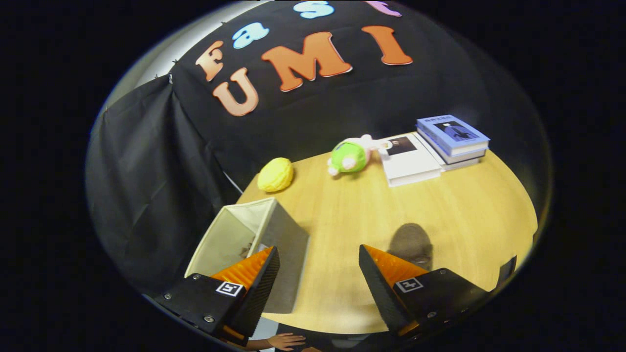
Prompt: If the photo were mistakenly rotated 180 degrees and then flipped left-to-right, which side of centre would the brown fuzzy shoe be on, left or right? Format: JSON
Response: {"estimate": "right"}

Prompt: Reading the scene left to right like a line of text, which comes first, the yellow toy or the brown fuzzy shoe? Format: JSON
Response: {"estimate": "the yellow toy"}

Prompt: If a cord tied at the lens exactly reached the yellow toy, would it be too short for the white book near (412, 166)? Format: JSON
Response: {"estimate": "no"}

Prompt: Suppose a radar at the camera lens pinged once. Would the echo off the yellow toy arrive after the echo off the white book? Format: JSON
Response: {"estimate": "yes"}

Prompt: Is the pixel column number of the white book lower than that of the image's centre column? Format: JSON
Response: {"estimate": "no"}

